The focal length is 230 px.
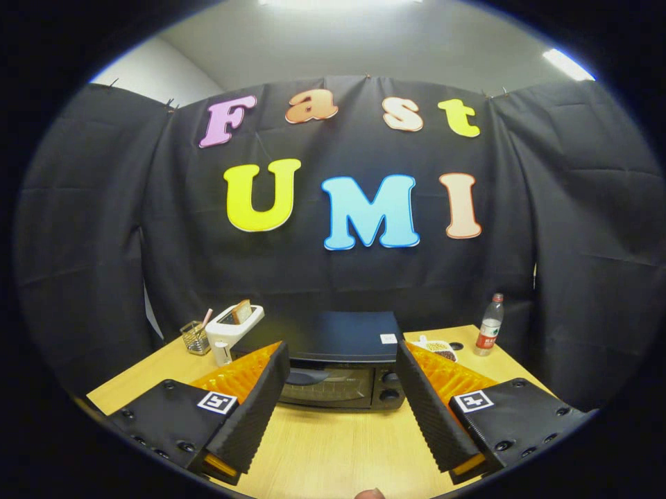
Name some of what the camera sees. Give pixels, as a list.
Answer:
- table (327, 451)

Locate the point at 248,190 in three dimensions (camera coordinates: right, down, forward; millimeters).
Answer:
(-333, -266, 827)

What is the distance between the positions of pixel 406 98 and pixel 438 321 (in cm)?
120.1

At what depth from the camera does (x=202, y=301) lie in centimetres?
82.7

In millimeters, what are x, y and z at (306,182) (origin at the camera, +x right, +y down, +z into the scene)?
(-101, -292, 829)

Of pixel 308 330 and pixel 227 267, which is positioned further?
pixel 227 267

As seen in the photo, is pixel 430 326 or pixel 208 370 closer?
pixel 208 370

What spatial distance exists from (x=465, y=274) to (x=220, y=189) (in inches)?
42.37

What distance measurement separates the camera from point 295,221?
824 millimetres

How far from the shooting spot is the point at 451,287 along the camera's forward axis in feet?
2.63

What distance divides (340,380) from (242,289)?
2.050 feet

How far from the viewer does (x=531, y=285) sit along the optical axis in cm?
69.3

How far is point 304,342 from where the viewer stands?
1.254 feet

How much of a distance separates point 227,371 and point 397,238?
782mm

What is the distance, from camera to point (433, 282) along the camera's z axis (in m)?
0.80

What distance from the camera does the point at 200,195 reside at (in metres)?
0.83

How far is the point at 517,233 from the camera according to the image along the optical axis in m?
0.73

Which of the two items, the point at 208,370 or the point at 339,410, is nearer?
the point at 339,410
